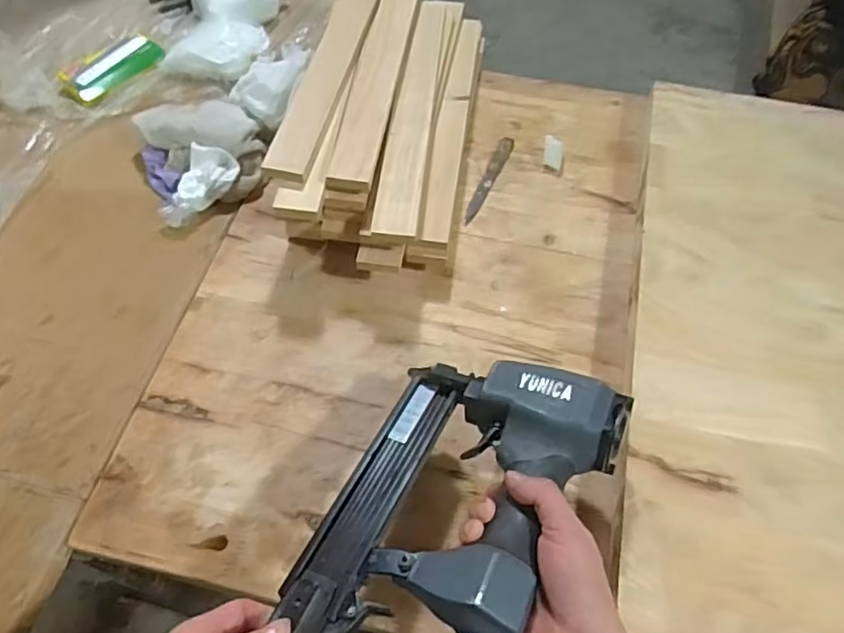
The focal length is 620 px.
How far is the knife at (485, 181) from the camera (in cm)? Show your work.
Edges: (510, 137), (463, 224)
True size across the line of sight ≈ 11.4 cm
Apparent size = √((510 − 463)² + (224 − 137)²) = 99 px
Distance from the camera = focal length × true size / apparent size = 620 × 11.4 / 99 = 71.4 cm
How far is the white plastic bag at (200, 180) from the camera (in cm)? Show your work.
Edges: (214, 147), (177, 228)
True size across the line of sight ≈ 9.8 cm
Apparent size = √((214 − 177)² + (228 − 147)²) = 89 px
Distance from the camera = focal length × true size / apparent size = 620 × 9.8 / 89 = 68.3 cm
